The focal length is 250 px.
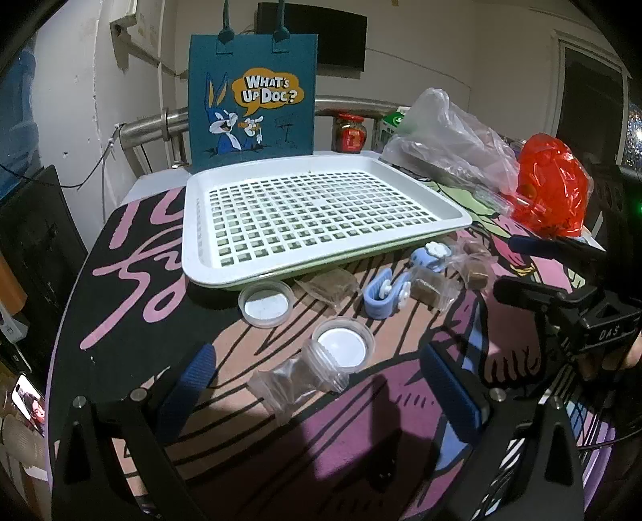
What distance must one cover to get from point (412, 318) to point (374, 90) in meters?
2.076

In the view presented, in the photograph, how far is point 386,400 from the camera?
0.134 m

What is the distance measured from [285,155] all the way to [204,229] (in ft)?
1.072

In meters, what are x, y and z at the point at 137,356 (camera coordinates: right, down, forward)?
(-0.134, 0.064, 0.139)

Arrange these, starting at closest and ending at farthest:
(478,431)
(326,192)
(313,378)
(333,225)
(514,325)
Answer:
(478,431) → (313,378) → (514,325) → (333,225) → (326,192)

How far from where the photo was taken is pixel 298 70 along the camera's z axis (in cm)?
38.0

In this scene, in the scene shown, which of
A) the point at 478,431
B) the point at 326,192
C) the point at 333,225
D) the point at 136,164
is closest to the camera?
the point at 478,431

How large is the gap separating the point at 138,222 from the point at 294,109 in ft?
1.223

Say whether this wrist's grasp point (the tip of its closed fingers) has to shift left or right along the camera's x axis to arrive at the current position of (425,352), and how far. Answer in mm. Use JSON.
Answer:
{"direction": "right", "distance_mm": 49}

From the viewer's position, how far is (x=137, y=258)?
0.222 m

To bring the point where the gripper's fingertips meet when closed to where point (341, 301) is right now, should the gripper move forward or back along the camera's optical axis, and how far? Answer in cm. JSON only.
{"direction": "forward", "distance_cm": 6.7}

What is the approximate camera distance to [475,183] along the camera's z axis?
1.367 ft

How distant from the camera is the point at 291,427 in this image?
0.392 ft

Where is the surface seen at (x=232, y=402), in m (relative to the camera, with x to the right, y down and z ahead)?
(-0.051, 0.080, 0.128)

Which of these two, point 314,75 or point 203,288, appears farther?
point 314,75

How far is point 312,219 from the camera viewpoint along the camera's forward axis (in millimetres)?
274

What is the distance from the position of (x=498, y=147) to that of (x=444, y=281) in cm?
37.7

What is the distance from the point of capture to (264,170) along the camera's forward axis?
36.3cm

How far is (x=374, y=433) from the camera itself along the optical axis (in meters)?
0.117

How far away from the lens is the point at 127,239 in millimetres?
250

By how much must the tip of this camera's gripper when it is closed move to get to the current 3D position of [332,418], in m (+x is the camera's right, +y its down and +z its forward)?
(0.008, 0.051, -0.006)

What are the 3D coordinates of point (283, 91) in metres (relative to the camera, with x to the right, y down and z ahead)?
(-0.070, -0.366, 0.404)

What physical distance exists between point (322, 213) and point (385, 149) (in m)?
0.339

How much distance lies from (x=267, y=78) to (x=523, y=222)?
58.8 centimetres

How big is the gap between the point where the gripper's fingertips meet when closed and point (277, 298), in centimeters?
6.8

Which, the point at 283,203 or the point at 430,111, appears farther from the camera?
the point at 430,111

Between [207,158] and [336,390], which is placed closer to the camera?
[336,390]
